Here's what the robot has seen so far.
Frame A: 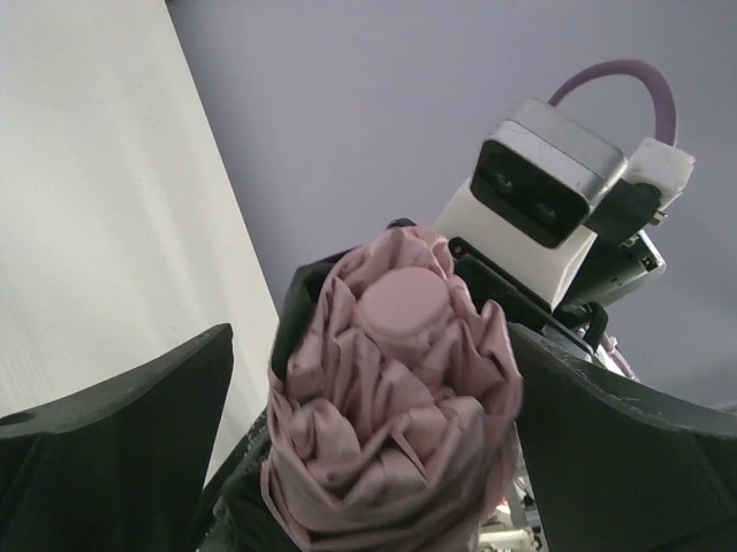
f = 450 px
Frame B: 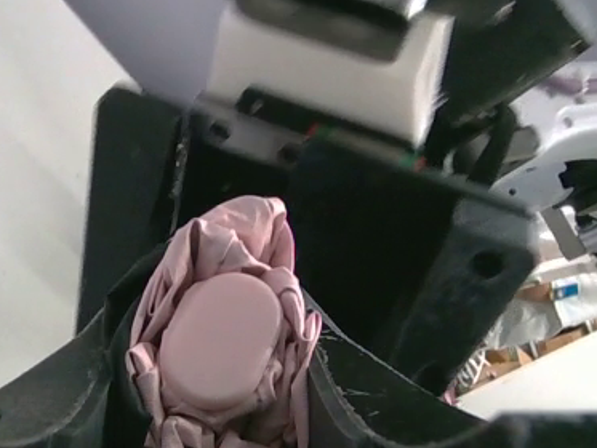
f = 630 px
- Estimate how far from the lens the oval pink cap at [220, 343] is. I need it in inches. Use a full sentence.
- Seen from the camera, the oval pink cap at [220, 343] lies at a depth of 4.0 in.
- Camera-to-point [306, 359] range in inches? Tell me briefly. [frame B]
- Looking through the camera, point [306, 359] is about 4.0 in away.
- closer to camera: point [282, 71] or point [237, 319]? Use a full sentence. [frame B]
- Of point [282, 71] and point [237, 319], the one in front from the camera's view is point [237, 319].
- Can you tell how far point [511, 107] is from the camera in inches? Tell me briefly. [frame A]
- Point [511, 107] appears at a camera distance of 30.0 in.
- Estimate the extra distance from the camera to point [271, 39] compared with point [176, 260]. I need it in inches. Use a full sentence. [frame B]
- Compared with point [176, 260], point [271, 39] is farther from the lens by 1.6 in.
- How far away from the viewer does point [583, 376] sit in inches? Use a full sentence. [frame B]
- Seen from the camera, point [583, 376] lies at a depth of 132.7 in.
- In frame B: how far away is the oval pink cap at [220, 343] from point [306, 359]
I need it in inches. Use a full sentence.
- The distance from point [306, 359] to the oval pink cap at [220, 343] is 0.6 in.
